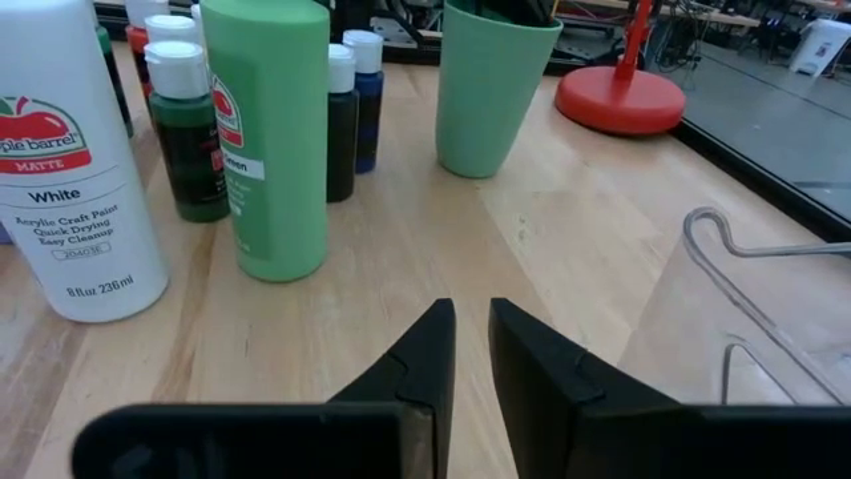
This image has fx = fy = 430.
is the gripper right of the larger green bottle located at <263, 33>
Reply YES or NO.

YES.

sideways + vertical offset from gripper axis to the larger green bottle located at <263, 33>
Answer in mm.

Go 71 mm left and 72 mm up.

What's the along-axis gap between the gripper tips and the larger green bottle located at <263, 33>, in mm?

Around 78 mm forward.

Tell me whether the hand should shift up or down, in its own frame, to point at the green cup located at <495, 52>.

Shift up.

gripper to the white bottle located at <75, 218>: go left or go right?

It's left for the white bottle located at <75, 218>.

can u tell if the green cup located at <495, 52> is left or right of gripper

right

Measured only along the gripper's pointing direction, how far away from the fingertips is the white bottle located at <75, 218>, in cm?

Roughly 6.0 cm ahead of the tips.

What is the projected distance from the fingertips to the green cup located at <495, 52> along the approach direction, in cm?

Roughly 21.2 cm.

